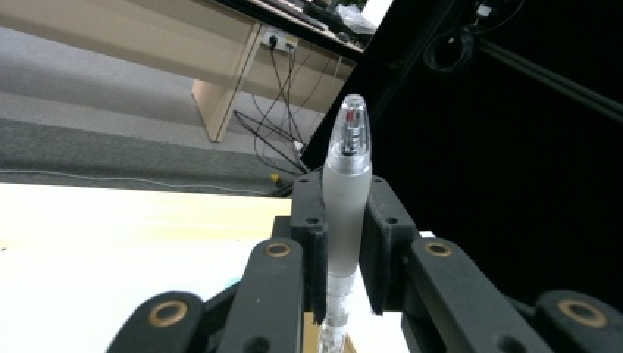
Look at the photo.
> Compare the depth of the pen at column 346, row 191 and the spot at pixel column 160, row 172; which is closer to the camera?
The pen at column 346, row 191.
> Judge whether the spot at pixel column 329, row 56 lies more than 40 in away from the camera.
Yes.
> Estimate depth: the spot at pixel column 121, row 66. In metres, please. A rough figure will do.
1.97 m.
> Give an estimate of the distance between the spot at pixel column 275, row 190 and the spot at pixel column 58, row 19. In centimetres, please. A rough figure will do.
115 cm.
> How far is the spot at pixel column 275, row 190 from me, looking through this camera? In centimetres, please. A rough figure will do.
176 cm.
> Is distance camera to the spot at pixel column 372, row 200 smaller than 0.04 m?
No.
